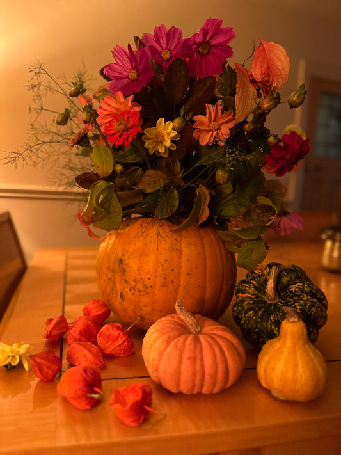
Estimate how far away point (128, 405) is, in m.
0.466
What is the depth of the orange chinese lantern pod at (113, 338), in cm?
64.0
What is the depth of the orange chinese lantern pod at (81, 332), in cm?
66.8
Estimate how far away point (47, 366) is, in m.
0.554
